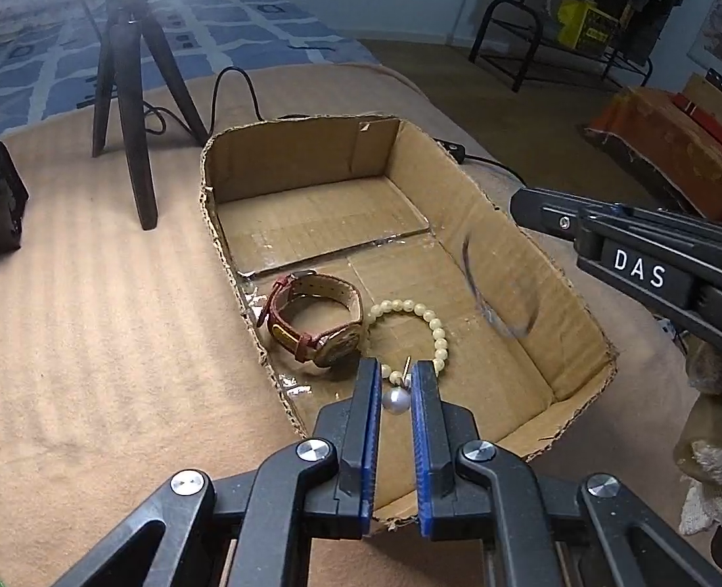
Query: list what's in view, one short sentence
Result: A cardboard box, a watch with a red strap, a beaded bracelet, gripper jaws, a black tripod and a tan blanket.
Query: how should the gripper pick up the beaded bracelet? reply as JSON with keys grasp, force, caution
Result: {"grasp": "pinch a section of the beads between the fingertips", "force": "light", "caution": "lift slowly so the string isn't pulled hard or snagged"}
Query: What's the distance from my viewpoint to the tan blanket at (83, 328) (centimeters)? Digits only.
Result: 21.4
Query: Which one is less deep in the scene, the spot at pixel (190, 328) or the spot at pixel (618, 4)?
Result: spot at pixel (190, 328)
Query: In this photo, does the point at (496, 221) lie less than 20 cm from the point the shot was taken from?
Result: no
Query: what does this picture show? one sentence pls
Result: A black two-fingered gripper reaches into an open cardboard box holding a red-strapped watch and a pale beaded bracelet, on a tan blanket.
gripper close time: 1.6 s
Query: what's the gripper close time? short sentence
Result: The gripper close time is 1.6 s.
